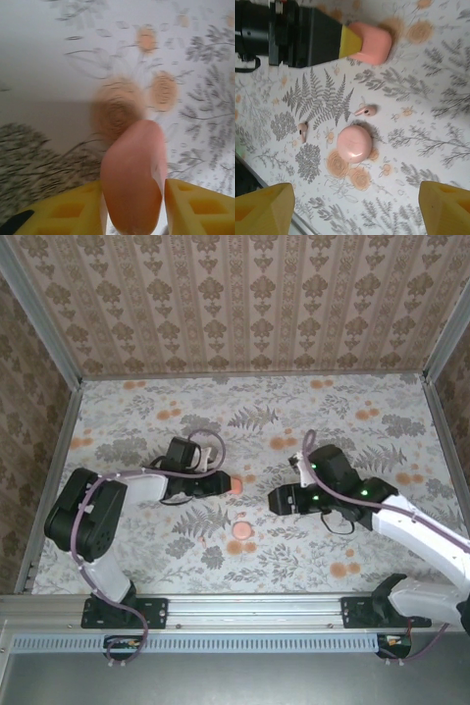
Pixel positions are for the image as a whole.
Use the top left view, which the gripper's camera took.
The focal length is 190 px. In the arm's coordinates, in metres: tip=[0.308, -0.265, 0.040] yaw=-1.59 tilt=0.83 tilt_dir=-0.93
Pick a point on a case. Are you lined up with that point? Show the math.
Case: pixel (132, 167)
Where the gripper would land if lowered vertically: (136, 187)
Offset right in the picture ≈ -0.011 m
Offset up in the picture ≈ 0.014 m
Picture right, in the arm's axes = (cos(yaw), sin(yaw)) = (cos(-1.59), sin(-1.59)) = (-0.019, -1.000)
Picture up, in the arm's axes = (-sin(yaw), cos(yaw)) = (1.000, -0.019)
Move = offset right × picture right + offset up × picture up = -0.011 × (-0.019, -1.000) + 0.014 × (1.000, -0.019) = (0.014, 0.011) m
Goal = tip + move = (0.308, -0.265) + (0.014, 0.011) = (0.322, -0.254) m
Length of the move = √(0.014² + 0.011²) = 0.018 m
Lined up (within 0.02 m)? 0.018 < 0.02, so yes
